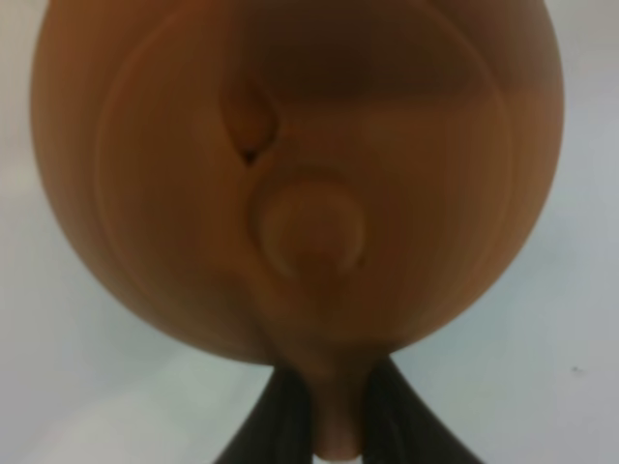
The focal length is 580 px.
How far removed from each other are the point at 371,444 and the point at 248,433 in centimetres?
2.5

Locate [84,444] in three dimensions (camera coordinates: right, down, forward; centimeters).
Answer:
(-6.8, 6.4, 18.0)

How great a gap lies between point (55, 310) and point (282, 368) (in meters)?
0.080

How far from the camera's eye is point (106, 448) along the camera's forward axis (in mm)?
186

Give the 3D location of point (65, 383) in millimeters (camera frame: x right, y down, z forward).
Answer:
(-69, 42, 168)

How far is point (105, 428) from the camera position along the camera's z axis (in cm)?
18.4

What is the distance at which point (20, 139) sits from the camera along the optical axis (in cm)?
14.0

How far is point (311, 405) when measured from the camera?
0.107 m

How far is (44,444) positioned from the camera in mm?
171

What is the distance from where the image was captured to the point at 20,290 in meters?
0.150

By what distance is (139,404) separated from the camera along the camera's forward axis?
0.186m

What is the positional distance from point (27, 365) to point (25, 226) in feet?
0.130

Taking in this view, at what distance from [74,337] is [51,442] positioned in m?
0.034

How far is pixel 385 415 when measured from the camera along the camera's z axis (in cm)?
9.1

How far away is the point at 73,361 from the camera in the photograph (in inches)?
6.58

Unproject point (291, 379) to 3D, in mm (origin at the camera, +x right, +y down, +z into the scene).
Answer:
(-3, 25, 104)

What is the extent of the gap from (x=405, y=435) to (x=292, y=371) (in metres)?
0.029
